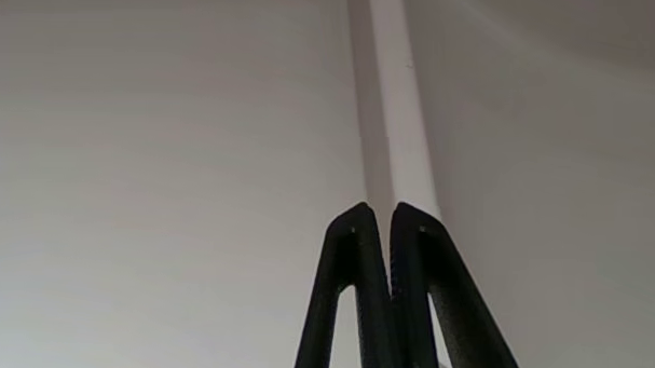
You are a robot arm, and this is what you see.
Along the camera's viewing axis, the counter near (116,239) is 337 millimetres out.
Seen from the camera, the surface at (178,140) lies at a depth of 382 millimetres.
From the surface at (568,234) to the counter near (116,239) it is 240 millimetres.
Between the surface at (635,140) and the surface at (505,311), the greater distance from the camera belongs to the surface at (635,140).
